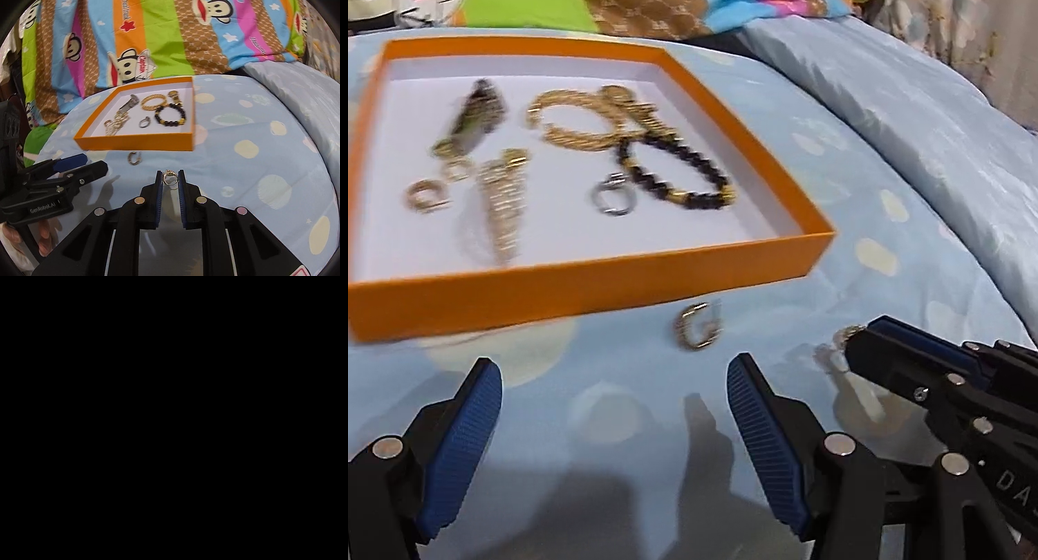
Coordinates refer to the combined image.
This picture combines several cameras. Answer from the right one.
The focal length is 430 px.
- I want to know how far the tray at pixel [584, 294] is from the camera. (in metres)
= 0.143
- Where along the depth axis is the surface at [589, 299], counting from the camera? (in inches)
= 5.8
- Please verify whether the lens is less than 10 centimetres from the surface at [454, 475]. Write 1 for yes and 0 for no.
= 1
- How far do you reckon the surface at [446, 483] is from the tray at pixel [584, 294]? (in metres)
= 0.084
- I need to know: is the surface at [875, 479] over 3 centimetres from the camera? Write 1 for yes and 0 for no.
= 1
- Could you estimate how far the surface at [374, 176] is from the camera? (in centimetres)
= 15.3
